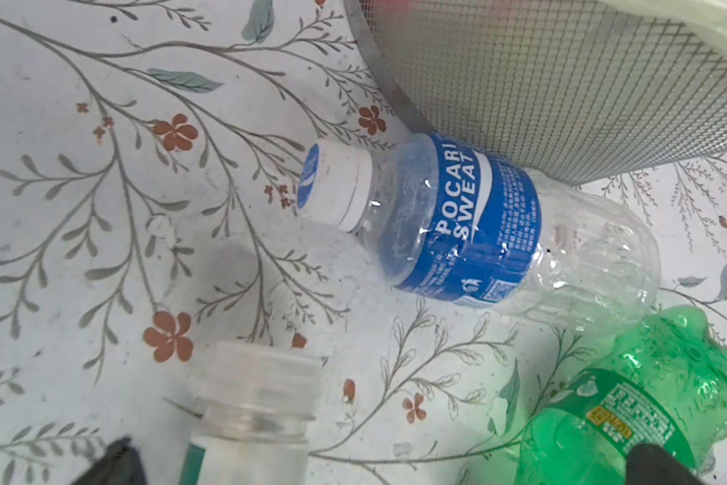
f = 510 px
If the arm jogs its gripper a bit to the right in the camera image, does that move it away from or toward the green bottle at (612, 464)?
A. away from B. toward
B
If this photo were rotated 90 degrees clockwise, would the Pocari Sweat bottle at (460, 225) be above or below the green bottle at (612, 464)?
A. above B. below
A
